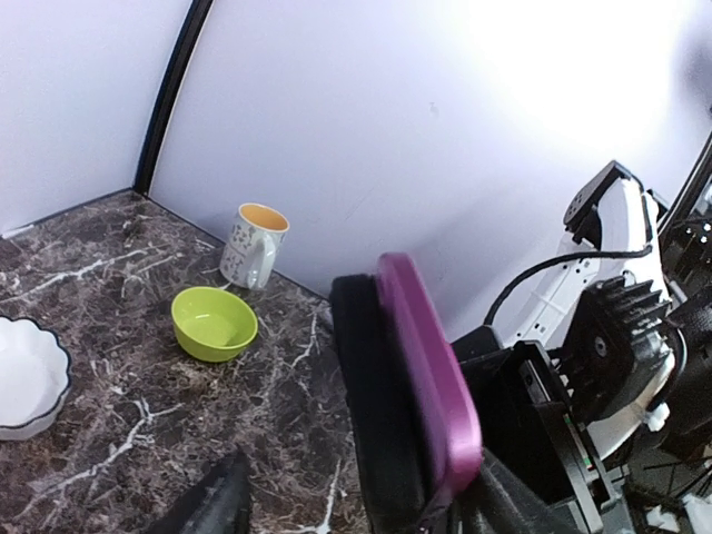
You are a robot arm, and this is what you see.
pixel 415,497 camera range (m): 0.08
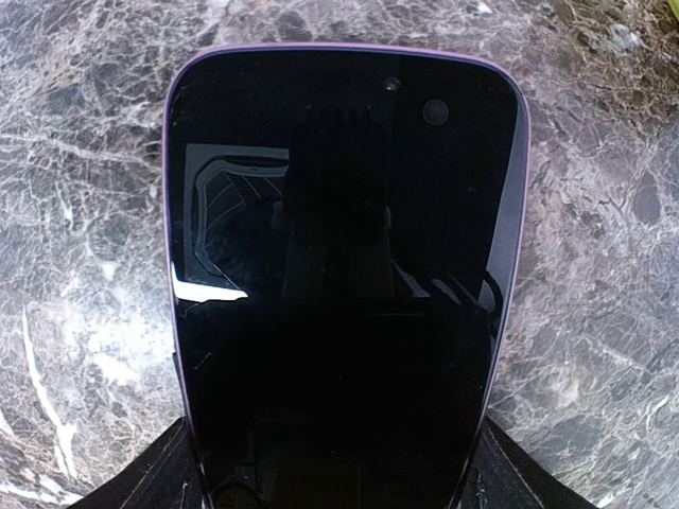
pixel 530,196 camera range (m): 0.09
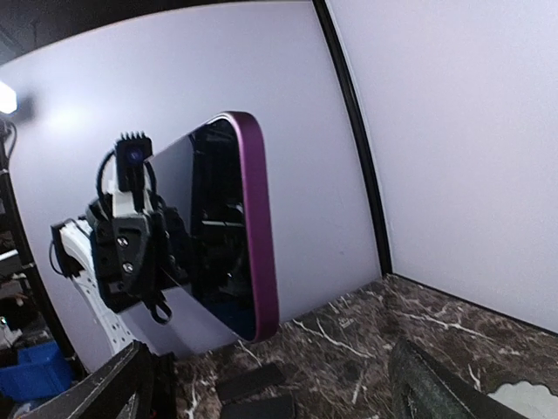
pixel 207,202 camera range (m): 0.10
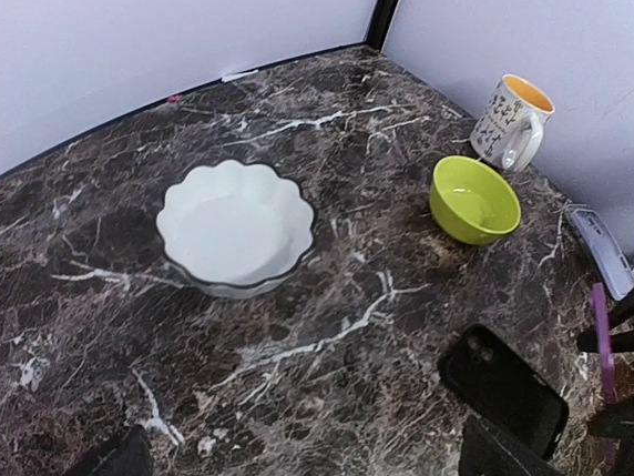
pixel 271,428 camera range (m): 0.26
